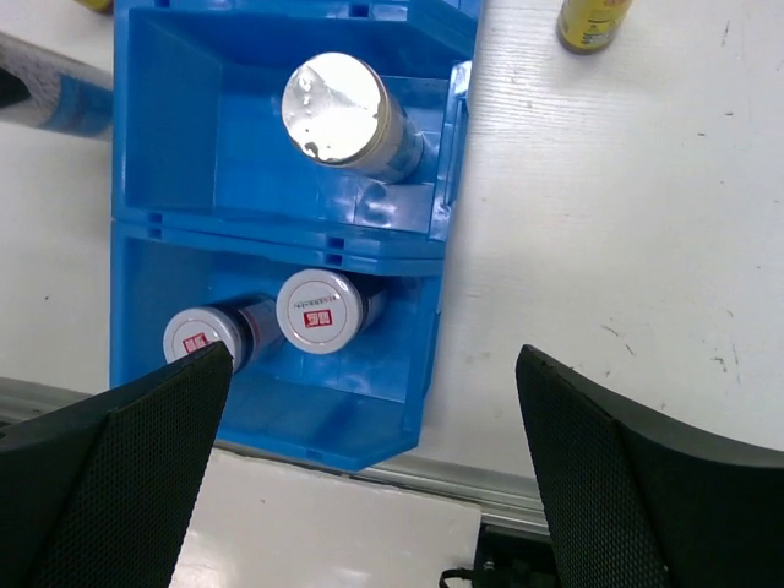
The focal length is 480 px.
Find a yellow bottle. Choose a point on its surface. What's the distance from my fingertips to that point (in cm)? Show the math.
Where the fingertips would meet: pixel (372, 354), depth ≈ 14.9 cm
Yellow bottle: pixel (591, 18), depth ≈ 30.4 cm
Ahead = object depth - fingertip depth = 30.4 - 14.9 = 15.5 cm
Right of the fingertips ≈ 13.4 cm
Down from the fingertips ≈ -19.8 cm
Total distance = √(ahead² + right² + down²) = √(15.5² + 13.4² + (-19.8)²) = 28.5 cm
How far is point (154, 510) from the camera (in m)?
0.10
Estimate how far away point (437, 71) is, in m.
0.36
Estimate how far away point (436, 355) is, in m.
0.42
